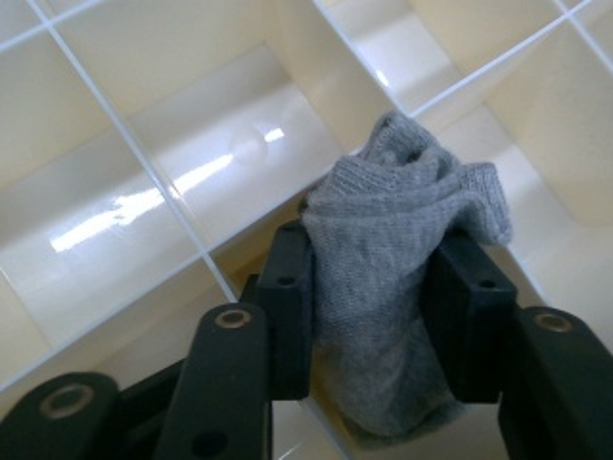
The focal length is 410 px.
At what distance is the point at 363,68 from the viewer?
10.3 centimetres

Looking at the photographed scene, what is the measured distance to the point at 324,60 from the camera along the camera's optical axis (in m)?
0.120

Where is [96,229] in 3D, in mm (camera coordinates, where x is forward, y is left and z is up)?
(137, 67, 0)

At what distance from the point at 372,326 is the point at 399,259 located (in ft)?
0.049

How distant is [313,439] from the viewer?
13.0 cm

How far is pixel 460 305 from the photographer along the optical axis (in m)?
0.071

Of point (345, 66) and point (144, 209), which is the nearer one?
point (345, 66)

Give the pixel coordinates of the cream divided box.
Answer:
(159,181)

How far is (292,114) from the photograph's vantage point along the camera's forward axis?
0.148 metres

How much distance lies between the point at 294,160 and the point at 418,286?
2.92 inches

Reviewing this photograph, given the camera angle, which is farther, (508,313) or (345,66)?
(345,66)

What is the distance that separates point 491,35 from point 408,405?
0.119 metres

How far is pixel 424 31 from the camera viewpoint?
157 mm

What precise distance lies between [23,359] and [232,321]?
0.083 metres

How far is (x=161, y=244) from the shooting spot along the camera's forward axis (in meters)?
0.137

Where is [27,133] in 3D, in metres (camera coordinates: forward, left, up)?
(0.124, 0.081, 0.028)

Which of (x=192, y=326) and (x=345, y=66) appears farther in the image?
(x=192, y=326)

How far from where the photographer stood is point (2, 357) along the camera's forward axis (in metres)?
0.109
